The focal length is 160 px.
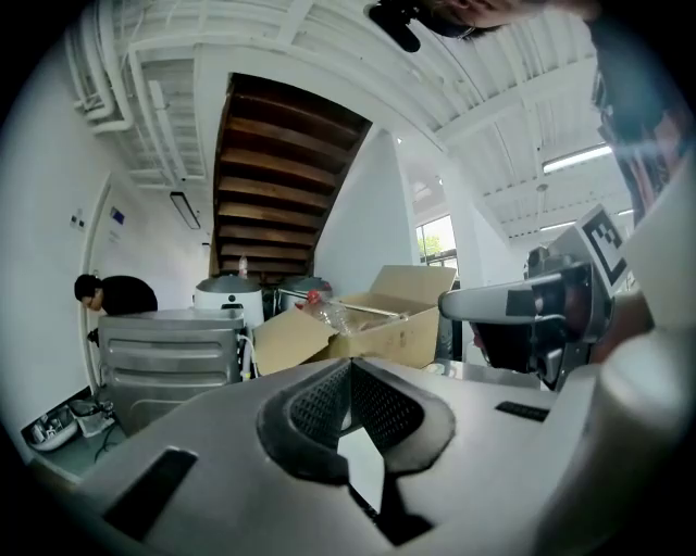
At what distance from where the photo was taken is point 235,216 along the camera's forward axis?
143.5 centimetres

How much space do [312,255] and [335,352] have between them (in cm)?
189.9

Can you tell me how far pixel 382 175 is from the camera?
4.178 feet

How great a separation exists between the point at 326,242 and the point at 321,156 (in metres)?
1.054

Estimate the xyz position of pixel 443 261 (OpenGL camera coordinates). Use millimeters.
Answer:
(3421, 605, -5448)

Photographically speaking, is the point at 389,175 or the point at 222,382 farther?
the point at 389,175

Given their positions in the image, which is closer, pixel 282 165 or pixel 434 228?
pixel 282 165

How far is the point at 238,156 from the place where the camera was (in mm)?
1053

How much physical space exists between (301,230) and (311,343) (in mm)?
1834

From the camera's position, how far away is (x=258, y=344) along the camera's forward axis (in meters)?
0.539

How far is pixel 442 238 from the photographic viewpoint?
5.369 meters

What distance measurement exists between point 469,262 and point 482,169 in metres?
1.586

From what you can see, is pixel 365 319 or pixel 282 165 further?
pixel 282 165

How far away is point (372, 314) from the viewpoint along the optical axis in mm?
887

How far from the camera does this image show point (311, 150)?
4.044ft

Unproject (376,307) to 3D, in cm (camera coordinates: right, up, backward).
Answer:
(19.0, -20.4, -108.8)

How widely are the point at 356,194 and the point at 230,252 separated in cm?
159.9

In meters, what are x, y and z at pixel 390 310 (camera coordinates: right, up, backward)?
(0.262, -0.200, -0.986)

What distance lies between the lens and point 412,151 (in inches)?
53.90

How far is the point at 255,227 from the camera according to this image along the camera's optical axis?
1.722 metres

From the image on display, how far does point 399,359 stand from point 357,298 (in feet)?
1.949

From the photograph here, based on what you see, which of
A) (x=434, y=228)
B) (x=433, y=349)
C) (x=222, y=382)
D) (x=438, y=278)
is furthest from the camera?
(x=434, y=228)

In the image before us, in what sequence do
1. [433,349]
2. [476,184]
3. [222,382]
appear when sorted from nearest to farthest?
1. [222,382]
2. [433,349]
3. [476,184]
